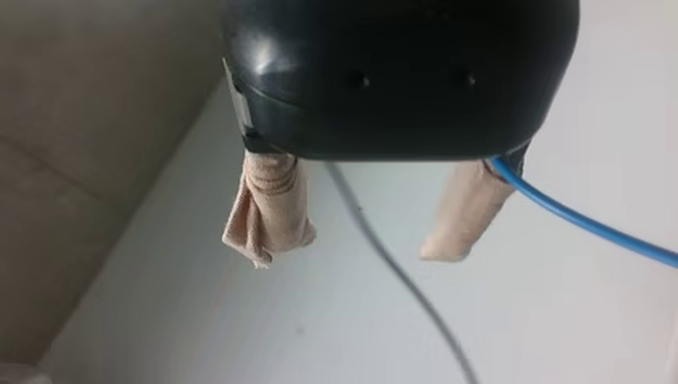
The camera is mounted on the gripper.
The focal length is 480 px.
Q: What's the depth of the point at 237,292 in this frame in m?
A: Roughly 1.54 m.
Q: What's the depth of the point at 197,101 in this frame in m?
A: Roughly 2.32 m.
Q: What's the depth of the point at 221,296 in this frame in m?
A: Roughly 1.56 m.
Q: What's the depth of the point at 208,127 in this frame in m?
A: Roughly 2.20 m.
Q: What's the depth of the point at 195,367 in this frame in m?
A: Roughly 1.46 m.
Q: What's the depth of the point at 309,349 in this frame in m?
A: Roughly 1.27 m.
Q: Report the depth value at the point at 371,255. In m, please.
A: It's 1.32 m away.
